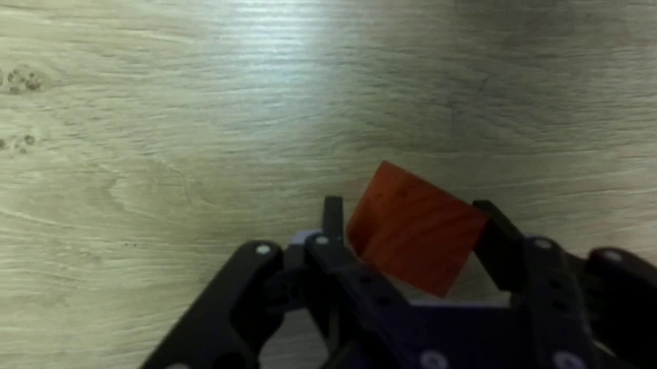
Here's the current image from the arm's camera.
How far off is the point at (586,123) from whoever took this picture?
18.4 cm

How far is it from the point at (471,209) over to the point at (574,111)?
8.8 cm

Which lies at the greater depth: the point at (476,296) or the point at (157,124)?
the point at (476,296)

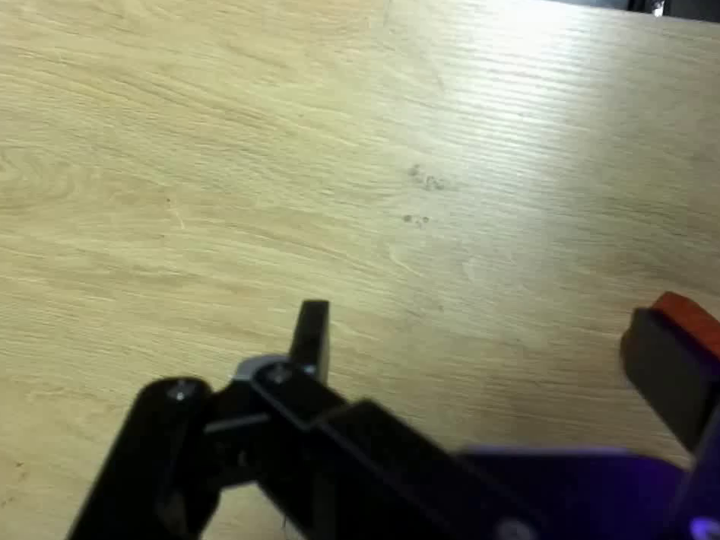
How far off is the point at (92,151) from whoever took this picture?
40.1 cm

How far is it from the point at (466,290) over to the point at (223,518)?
23.7 cm

